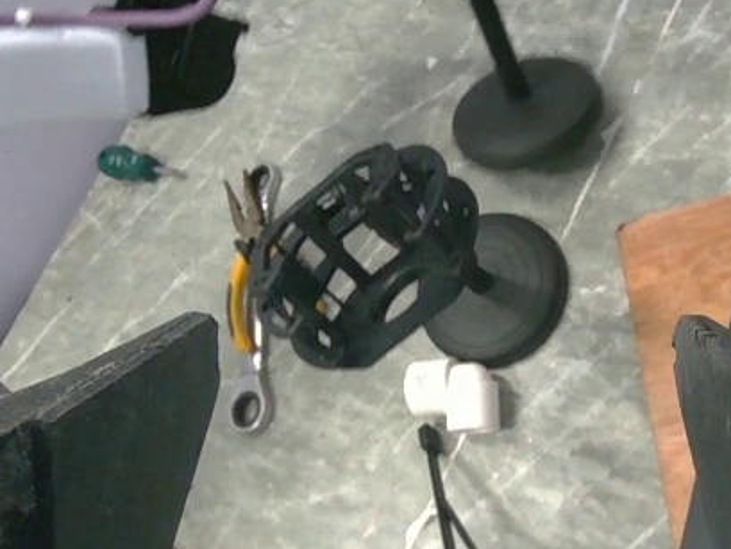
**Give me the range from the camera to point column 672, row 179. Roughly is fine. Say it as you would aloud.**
four hundred eighty-nine millimetres

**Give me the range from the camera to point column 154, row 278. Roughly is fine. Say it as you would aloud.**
seven hundred thirty-seven millimetres

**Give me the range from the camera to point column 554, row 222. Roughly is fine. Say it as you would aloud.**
five hundred twenty-nine millimetres

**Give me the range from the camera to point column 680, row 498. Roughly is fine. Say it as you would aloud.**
four hundred twenty-two millimetres

